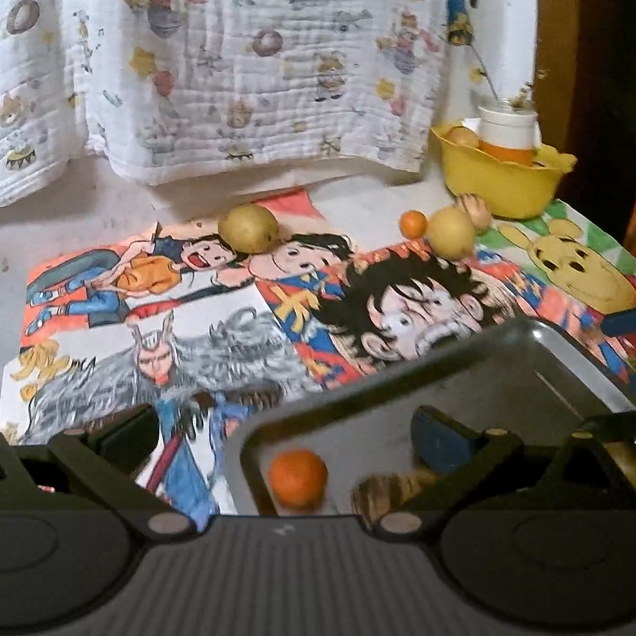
The actual distance between the yellow-green pear at (249, 228) and the small striped fruit at (473, 205) is close to 0.273 m.
Comparing the orange with the yellow fruit at (450, 233), the object at greater depth is the yellow fruit.
Seen from the camera, the yellow-green pear lies at a depth of 0.407 m.
A gripper closing on the yellow-green pear needs an opening of about 0.066 m.
The distance of the yellow fruit at (450, 233) from the orange at (298, 478) is about 0.307 m.
